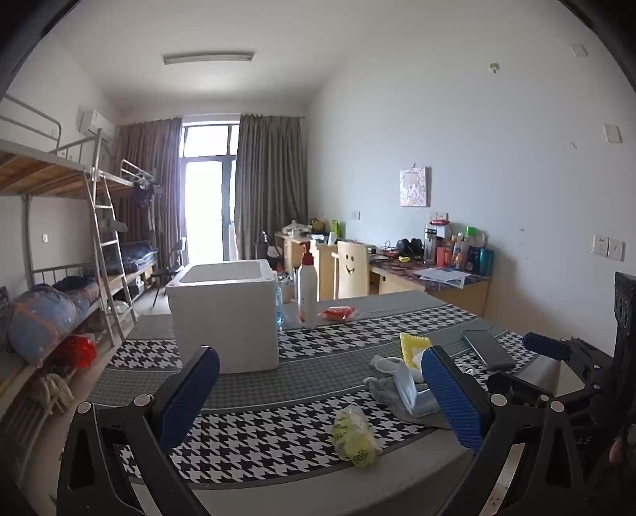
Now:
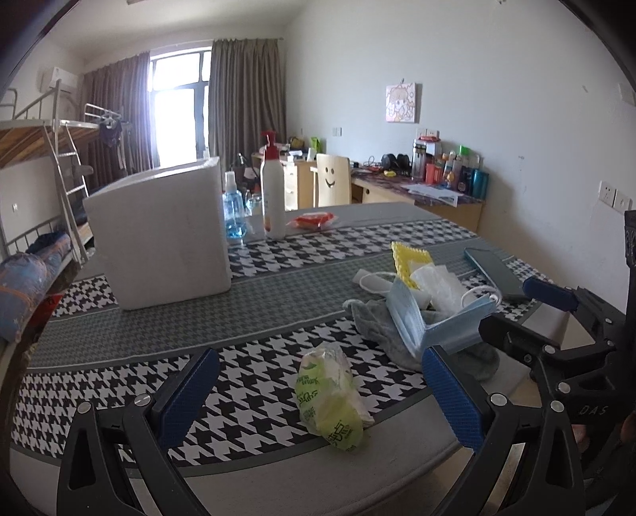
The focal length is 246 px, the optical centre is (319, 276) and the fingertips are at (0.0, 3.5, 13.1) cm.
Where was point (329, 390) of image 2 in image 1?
[354, 430]
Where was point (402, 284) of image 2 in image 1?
[405, 366]
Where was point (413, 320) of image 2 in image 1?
[410, 389]
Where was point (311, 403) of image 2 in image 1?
[343, 438]
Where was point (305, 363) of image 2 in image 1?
[338, 417]
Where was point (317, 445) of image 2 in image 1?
[345, 466]
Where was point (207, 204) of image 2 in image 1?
[266, 306]
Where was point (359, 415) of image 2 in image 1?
[373, 445]
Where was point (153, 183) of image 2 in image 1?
[225, 286]
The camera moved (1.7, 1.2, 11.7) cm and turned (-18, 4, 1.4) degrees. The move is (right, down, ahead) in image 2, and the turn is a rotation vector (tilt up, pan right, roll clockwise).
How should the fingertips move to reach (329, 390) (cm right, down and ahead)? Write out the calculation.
Same point in image 1: (354, 430)
Lens distortion: too large to triangulate
Depth ~ 15.0 cm
Right of the camera ~ 0.6 cm
Down from the camera ~ 7.5 cm
From the fingertips = (right, down, depth) - fingertips = (0.6, 7.5, 15.0) - (0.0, 3.5, 13.1) = (0.6, 4.0, 1.9) cm
If I closed now, would that point be between the fingertips? no
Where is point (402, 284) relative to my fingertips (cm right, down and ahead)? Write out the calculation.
Same point in image 1: (405, 366)
Lens distortion: too large to triangulate
Depth ~ 23.3 cm
Right of the camera ~ 8.1 cm
Down from the camera ~ 0.8 cm
From the fingertips = (right, down, depth) - fingertips = (8.1, 0.8, 23.3) - (0.0, 3.5, 13.1) = (8.1, -2.7, 10.2) cm
If I closed now, would that point be between the fingertips? no
